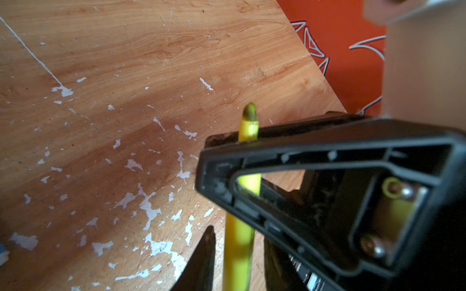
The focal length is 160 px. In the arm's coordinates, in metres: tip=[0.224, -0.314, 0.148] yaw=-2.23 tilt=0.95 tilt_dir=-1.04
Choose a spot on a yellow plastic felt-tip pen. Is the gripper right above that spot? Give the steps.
Yellow plastic felt-tip pen: at (232, 257)
Where the gripper would land: (235, 234)
Gap right in the picture: about -0.006 m
Gap up in the picture: about -0.008 m
Picture right, in the arm's axes = (cos(yaw), sin(yaw)) = (cos(-2.23), sin(-2.23)) = (-0.612, -0.790)
Picture up, in the arm's axes = (-sin(yaw), cos(yaw)) = (0.790, -0.612)
Move = gap right * picture right + gap up * picture up = -0.006 * (-0.612, -0.790) + (-0.008) * (0.790, -0.612) = (-0.003, 0.010) m
New position = tip + move = (0.224, -0.314) + (-0.003, 0.010) = (0.221, -0.304) m
Distance to move = sqrt((-0.003)^2 + 0.010^2) = 0.010 m
Lined up (within 0.02 m)? 0.010 < 0.02, so yes
